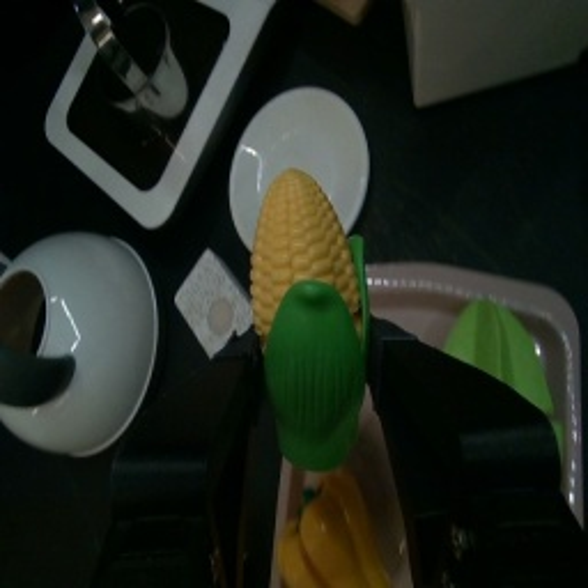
The distance from the camera to point (157, 189) exceeds that to point (242, 504) by 0.15 m.
Looking at point (14, 462) and point (297, 478), what sits nearer the lens is point (297, 478).
From the lens, point (407, 432) is about 0.11 m away.
As for point (65, 217) and point (449, 398), the farther away is point (65, 217).
